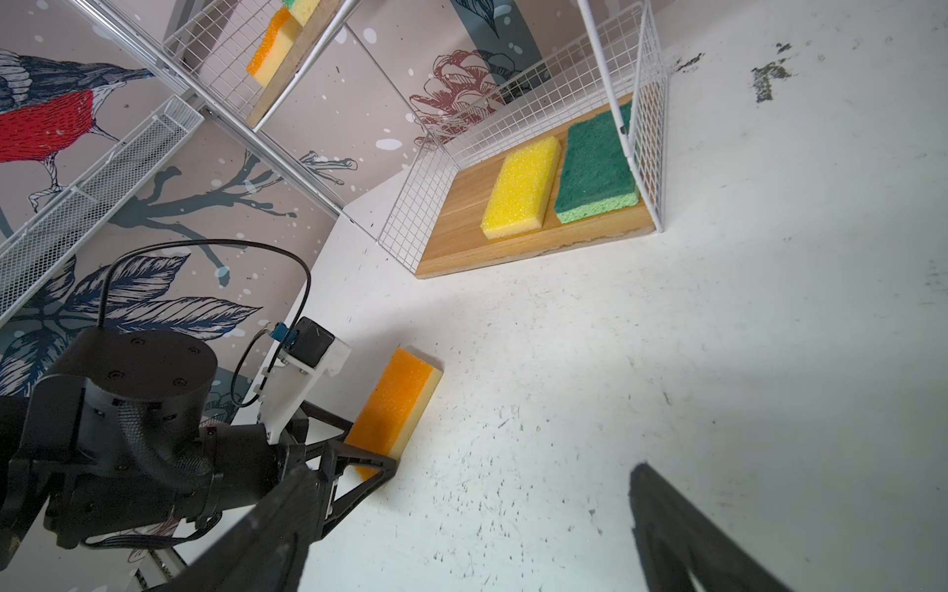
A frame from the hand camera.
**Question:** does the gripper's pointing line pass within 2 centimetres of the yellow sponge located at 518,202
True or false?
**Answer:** False

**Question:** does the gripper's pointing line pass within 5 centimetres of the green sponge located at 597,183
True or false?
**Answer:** False

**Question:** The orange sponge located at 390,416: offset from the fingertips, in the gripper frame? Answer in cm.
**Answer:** Left 8.1 centimetres, down 17.0 centimetres, forward 18.7 centimetres

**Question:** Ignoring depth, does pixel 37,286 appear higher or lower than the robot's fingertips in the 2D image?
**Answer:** Higher

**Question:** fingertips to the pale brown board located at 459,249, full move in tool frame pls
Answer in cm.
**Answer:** Left 1.2 centimetres, down 5.6 centimetres, forward 32.8 centimetres

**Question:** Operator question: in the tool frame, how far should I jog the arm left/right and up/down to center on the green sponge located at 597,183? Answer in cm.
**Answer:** Right 11.2 centimetres, up 3.5 centimetres

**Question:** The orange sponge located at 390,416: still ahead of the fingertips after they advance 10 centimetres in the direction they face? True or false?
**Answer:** True

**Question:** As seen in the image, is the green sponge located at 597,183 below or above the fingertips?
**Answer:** Above

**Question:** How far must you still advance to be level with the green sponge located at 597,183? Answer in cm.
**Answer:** 23.5 centimetres

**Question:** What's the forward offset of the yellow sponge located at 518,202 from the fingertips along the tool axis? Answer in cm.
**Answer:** 29.1 centimetres

